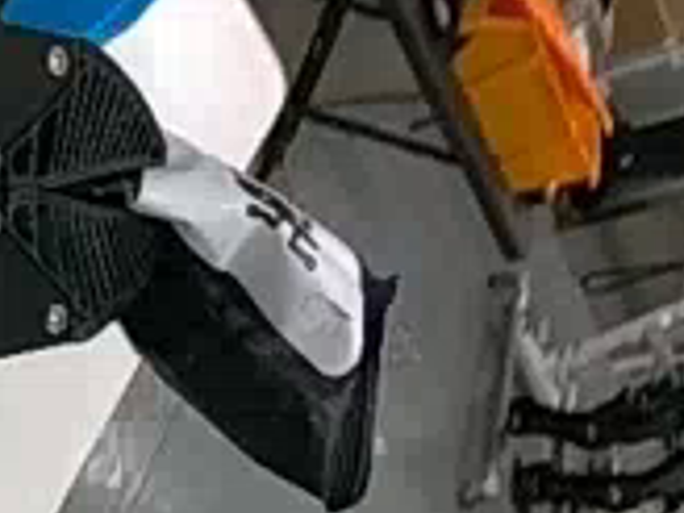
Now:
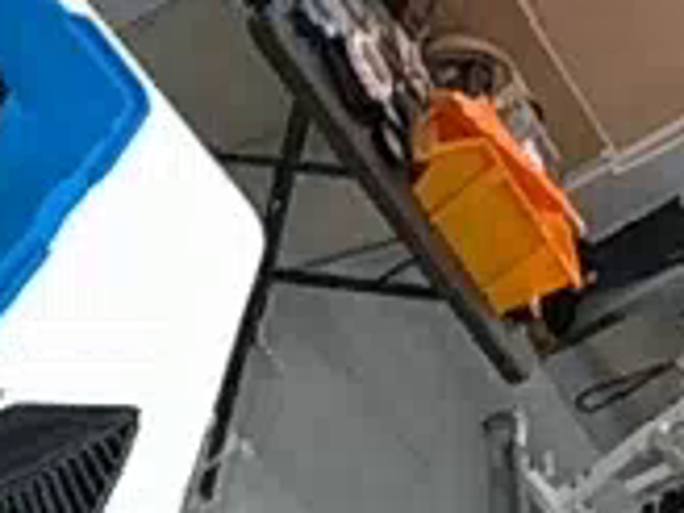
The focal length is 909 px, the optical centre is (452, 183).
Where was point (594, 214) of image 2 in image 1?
[644, 101]
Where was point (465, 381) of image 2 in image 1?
[475, 240]
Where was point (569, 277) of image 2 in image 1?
[588, 171]
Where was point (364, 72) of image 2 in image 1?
out of view
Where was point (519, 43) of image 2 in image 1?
out of view
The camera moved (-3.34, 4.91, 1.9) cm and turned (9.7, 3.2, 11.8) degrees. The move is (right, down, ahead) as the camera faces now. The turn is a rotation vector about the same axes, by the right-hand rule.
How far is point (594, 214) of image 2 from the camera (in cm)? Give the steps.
Match in image 1: (644, 101)
Lens distortion: small
Corrected for the turn = (644, 101) rotated by (-9.7, -3.2, -11.8) degrees = (586, 222)
Disparity in x = 586 - 594 = -8 px, too small to triangulate
Depth by eye ≈ 528.0 cm
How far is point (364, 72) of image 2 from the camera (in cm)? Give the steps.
Match in image 1: out of view, so can't triangulate
Depth by eye ≈ 137.1 cm
